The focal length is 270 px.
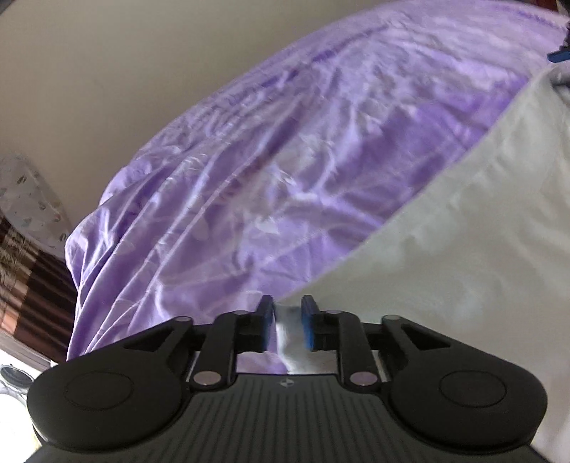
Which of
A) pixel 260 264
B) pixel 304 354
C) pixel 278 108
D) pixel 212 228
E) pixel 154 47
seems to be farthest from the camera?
pixel 154 47

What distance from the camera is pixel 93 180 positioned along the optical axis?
1.194 meters

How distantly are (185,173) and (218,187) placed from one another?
0.309 feet

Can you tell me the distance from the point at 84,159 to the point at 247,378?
5.330ft

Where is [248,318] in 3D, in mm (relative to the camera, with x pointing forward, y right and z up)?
(102, -16, -33)

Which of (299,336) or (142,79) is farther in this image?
(142,79)

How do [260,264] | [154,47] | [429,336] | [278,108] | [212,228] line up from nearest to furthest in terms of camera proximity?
[429,336], [260,264], [212,228], [278,108], [154,47]

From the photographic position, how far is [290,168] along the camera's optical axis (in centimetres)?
29.8

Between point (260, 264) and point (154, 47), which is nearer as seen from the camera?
point (260, 264)

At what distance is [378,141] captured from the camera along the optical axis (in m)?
0.259

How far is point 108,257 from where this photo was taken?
36.3cm

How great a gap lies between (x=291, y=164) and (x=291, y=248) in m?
0.124

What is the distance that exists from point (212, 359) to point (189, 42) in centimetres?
148.8

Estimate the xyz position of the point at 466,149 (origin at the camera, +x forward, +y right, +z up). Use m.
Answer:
(0.204, 0.175, 0.087)

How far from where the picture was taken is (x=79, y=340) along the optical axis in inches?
10.86

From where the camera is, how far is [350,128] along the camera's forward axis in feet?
0.973

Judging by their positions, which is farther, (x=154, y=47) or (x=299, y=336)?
(x=154, y=47)

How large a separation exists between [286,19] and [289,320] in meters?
1.567

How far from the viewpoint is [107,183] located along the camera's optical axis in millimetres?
1243

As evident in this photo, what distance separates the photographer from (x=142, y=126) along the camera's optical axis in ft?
3.834

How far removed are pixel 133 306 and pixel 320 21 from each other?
162.9cm

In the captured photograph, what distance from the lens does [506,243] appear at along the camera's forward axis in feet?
0.448

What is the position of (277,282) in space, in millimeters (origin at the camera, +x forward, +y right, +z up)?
(213, -9, -37)
